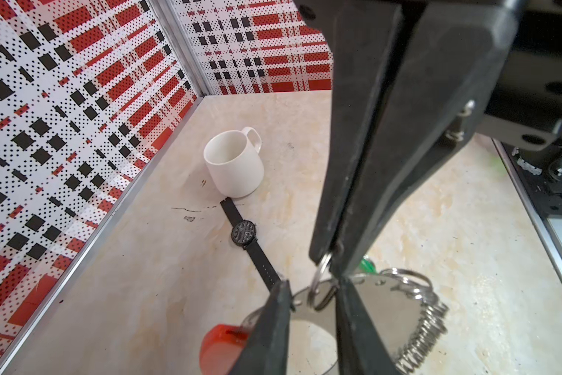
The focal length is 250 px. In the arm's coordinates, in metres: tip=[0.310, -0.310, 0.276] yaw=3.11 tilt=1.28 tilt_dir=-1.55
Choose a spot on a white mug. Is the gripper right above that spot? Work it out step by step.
White mug: pixel (234, 162)
Going straight down, the gripper lands at: (310, 296)
Error right in the image ≈ -0.158 m
Error up in the image ≈ 0.254 m
Image right, in the arm's axes = (cos(yaw), sin(yaw)) = (cos(3.11), sin(3.11)) = (-1.000, 0.032)
Image up, in the arm's axes = (-sin(yaw), cos(yaw)) = (-0.032, -1.000)
Move = error right · image right + error up · image up = -0.158 · (-1.000, 0.032) + 0.254 · (-0.032, -1.000) = (0.150, -0.259) m
New position = tip + move = (0.310, -0.310) + (0.150, -0.259) = (0.460, -0.569) m
Distance to move = √(0.150² + (-0.259)²) = 0.299 m
Lined up (within 0.02 m)? 0.299 ≥ 0.02, so no
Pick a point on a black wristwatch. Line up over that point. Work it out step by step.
Black wristwatch: pixel (245, 234)
Going straight down, the gripper lands at: (310, 296)
Error right in the image ≈ -0.152 m
Error up in the image ≈ 0.175 m
Image right, in the arm's axes = (cos(yaw), sin(yaw)) = (cos(3.11), sin(3.11)) = (-1.000, 0.032)
Image up, in the arm's axes = (-sin(yaw), cos(yaw)) = (-0.032, -1.000)
Move = error right · image right + error up · image up = -0.152 · (-1.000, 0.032) + 0.175 · (-0.032, -1.000) = (0.146, -0.180) m
New position = tip + move = (0.310, -0.310) + (0.146, -0.180) = (0.456, -0.490) m
Distance to move = √(0.146² + (-0.180)²) = 0.232 m
Lined up before the move (within 0.02 m)? 0.232 ≥ 0.02, so no
